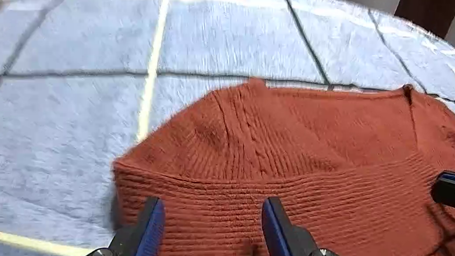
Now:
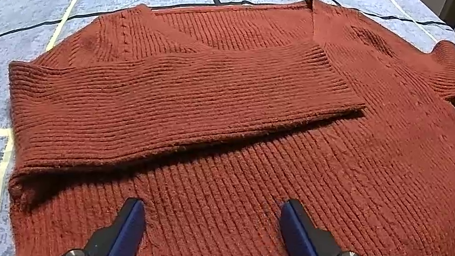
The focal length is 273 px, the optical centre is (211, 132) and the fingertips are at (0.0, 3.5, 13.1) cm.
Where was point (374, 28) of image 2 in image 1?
out of view
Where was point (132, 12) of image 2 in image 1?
[249, 90]
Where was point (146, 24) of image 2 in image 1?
[270, 111]
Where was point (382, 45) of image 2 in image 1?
out of view
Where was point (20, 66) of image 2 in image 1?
[135, 175]
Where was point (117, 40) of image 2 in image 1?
[244, 135]
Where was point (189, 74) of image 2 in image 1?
[340, 205]
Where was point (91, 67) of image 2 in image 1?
[233, 187]
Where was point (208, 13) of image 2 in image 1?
[326, 100]
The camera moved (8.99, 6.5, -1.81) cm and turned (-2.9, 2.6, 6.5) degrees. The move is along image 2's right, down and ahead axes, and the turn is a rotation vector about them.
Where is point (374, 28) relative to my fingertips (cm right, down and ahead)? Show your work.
In image 1: out of view, so can't triangulate
Depth by eye ≈ 25.2 cm
Right of the camera ≈ 18.5 cm
Down from the camera ≈ -11.8 cm
From the fingertips = (right, down, depth) - fingertips = (18.5, -11.8, 25.2) - (0.0, 3.5, 13.1) = (18.5, -15.3, 12.1) cm
Would the fingertips close on that exact spot? no
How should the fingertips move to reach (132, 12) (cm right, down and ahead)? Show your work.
In image 1: (249, 90)
Lens distortion: too large to triangulate
Depth by eye ≈ 22.7 cm
Right of the camera ≈ -7.3 cm
Down from the camera ≈ -11.1 cm
From the fingertips = (right, down, depth) - fingertips = (-7.3, -11.1, 22.7) - (0.0, 3.5, 13.1) = (-7.3, -14.6, 9.6) cm
Would the fingertips close on that exact spot? no
